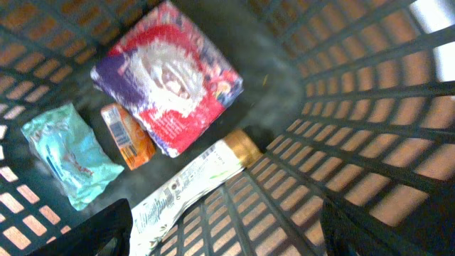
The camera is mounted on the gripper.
### How long is the teal wrapper near (x=59, y=134), measured along its longest visible side?
A: 0.12 meters
B: 0.51 meters
C: 0.24 meters
D: 1.05 meters
A

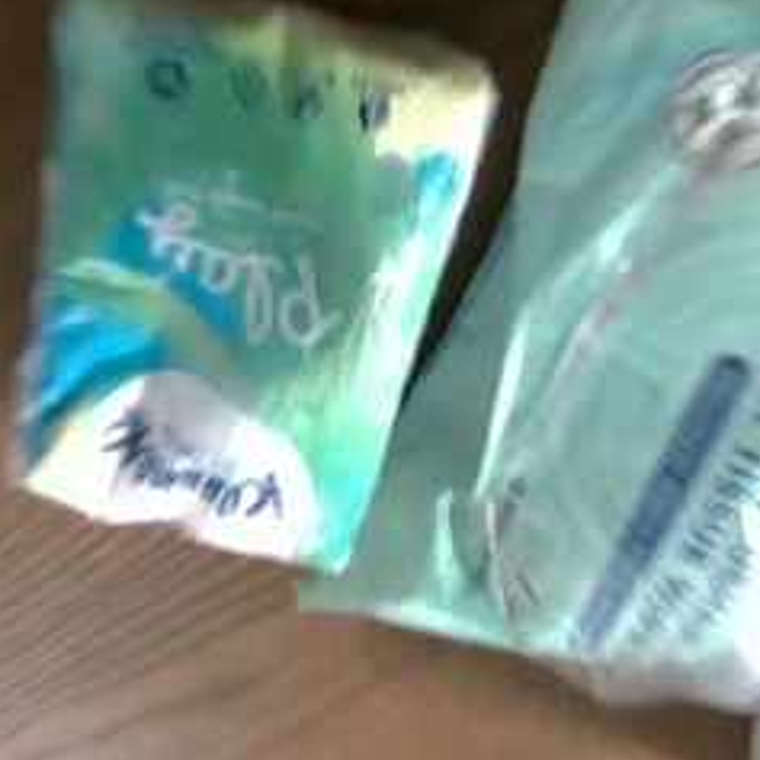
### How long is the tissue packet near (x=267, y=142), measured along its longest visible side?
A: 0.13 meters
B: 0.07 meters
B

